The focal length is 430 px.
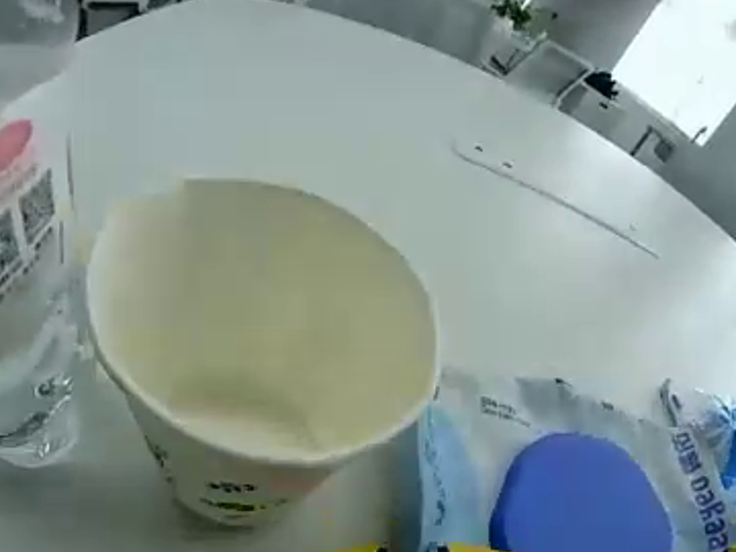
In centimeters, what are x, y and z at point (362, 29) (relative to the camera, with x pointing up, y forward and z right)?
(49.3, 75.9, -2.3)

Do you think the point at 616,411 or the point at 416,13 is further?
the point at 416,13

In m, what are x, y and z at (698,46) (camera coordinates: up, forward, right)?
(2.262, 2.596, 2.756)

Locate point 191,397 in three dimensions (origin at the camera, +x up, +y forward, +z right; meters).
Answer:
(-0.037, 0.129, -0.059)

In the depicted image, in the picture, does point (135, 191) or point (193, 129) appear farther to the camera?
point (193, 129)

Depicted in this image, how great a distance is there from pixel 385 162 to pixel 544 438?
0.23 meters

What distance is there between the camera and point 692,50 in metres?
2.66

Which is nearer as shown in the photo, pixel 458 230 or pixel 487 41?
pixel 458 230

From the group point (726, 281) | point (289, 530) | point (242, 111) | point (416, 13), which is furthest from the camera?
point (416, 13)

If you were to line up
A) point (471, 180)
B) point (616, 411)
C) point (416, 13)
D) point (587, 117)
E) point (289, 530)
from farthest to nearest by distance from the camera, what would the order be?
point (587, 117) > point (416, 13) > point (471, 180) > point (616, 411) > point (289, 530)

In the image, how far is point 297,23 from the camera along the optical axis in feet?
2.09

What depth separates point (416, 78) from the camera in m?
0.57

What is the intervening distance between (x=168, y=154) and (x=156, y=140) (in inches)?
0.89

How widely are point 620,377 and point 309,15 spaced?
2.667 feet

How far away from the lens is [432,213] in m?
0.29

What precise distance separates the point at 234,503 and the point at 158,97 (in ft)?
1.05

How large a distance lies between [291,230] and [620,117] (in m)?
3.74

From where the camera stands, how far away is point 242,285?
0.354ft

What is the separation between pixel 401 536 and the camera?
0.405 ft

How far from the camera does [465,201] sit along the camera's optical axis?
32.0cm

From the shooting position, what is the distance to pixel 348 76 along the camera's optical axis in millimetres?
461

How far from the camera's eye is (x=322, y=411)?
12.1 cm

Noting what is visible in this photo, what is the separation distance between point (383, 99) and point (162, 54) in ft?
0.80
